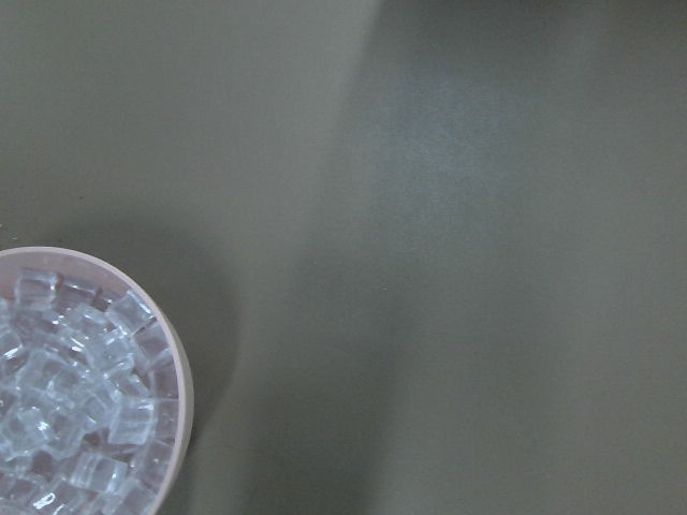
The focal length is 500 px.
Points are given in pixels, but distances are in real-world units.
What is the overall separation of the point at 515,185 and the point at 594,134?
0.260 ft

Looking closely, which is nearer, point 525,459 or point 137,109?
point 525,459

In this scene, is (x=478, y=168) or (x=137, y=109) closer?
(x=478, y=168)

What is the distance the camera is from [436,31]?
43.7 cm

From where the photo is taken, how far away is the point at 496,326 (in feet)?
1.224

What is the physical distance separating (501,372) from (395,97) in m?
0.240

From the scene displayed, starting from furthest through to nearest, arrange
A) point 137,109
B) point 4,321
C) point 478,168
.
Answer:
point 137,109 → point 478,168 → point 4,321

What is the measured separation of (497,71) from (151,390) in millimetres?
369

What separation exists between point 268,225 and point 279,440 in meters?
0.164

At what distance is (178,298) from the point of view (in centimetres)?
39.0

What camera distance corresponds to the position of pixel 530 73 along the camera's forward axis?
16.64 inches

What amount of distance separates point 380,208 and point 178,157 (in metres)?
0.176

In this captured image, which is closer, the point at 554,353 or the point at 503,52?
the point at 554,353

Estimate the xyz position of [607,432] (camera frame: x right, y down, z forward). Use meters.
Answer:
(0.186, 0.126, 0.352)

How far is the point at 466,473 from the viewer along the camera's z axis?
0.350 m

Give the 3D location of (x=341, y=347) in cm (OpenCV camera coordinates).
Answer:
(-0.2, 6.9, 37.5)

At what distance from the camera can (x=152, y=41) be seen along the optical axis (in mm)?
448

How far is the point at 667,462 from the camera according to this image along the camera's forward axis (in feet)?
1.130

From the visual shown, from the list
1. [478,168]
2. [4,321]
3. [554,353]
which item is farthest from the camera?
[478,168]

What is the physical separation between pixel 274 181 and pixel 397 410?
0.205 metres

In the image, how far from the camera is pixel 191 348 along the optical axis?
1.249ft

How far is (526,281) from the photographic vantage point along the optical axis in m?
0.380

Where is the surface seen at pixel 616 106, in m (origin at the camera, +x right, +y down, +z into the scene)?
(0.226, -0.124, 0.411)
